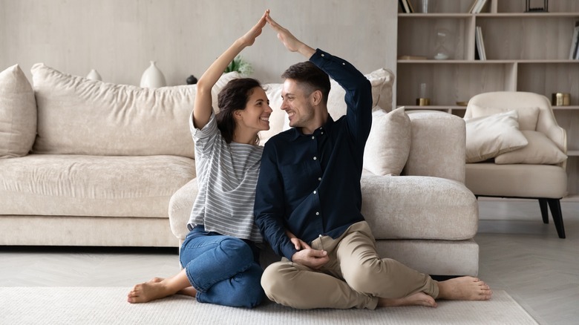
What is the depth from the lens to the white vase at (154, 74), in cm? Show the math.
Opposite edges: (152, 60), (152, 88)
Real span parallel to the image plane ~ 21.9 cm
Span in pixels = 88 - 60 = 28 px
Focal length ~ 680 px
Distance from the camera = focal length * real span / span in pixels = 680 * 21.9 / 28 = 531.9 cm
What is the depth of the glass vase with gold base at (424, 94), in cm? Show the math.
Opposite edges: (423, 82), (423, 106)
Real span parallel to the image plane ~ 19.6 cm
Span in pixels = 106 - 82 = 24 px
Distance from the camera = focal length * real span / span in pixels = 680 * 19.6 / 24 = 555.3 cm
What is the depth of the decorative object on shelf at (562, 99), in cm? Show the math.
Opposite edges: (551, 99), (570, 99)
Real span parallel to the image plane ~ 15.9 cm
Span in pixels = 570 - 551 = 19 px
Distance from the camera = focal length * real span / span in pixels = 680 * 15.9 / 19 = 569.1 cm
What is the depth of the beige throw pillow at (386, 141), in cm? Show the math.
Opposite edges: (395, 109), (383, 175)
Real span parallel to the image plane ~ 28.2 cm
Span in pixels = sqrt((395 - 383)**2 + (175 - 109)**2) = 67 px
Distance from the camera = focal length * real span / span in pixels = 680 * 28.2 / 67 = 286.2 cm
